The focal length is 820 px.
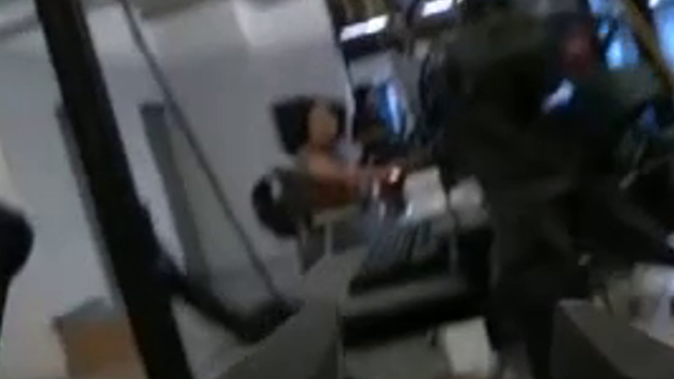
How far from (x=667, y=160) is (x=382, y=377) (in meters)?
0.555

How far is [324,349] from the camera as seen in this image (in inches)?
3.51

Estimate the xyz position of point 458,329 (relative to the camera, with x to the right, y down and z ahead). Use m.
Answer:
(0.166, 0.191, 1.110)

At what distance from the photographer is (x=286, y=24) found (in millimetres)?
5090

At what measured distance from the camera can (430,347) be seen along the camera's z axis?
108.2cm

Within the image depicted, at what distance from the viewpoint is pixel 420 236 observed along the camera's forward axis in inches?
53.46

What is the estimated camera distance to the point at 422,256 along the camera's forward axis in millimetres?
1249

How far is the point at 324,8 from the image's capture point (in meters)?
5.079

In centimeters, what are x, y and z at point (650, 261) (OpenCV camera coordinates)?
(20.7, 4.8, 52.8)

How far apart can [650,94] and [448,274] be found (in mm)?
626

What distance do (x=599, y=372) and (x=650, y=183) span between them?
1.738 ft

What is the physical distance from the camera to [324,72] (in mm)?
5083

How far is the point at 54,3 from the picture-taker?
29.31 inches

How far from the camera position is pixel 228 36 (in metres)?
5.100

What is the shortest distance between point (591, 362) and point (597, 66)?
0.510m

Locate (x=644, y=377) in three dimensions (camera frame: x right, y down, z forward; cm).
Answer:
(3.1, 1.9, 8.0)
